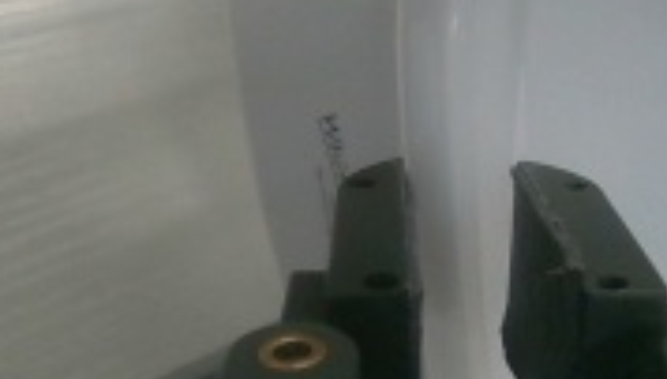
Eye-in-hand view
<question>Distance of the surface at <140, 320> from the lens, in m? Number only.</question>
<answer>0.166</answer>
<question>I'd like the distance from the camera to the surface at <20, 305>. In m, please. Number only.</question>
<answer>0.164</answer>
<question>How much distance separates the camera from the surface at <31, 264>, in m? Number only.</question>
<answer>0.170</answer>
<question>Camera distance of the surface at <207, 328>, in m? Number only.</question>
<answer>0.168</answer>
<question>depth of the surface at <260, 260>
In m, please. Number only.</question>
<answer>0.181</answer>
<question>How far away from the viewer does the surface at <252, 272> sit, in m? Number only.</question>
<answer>0.179</answer>
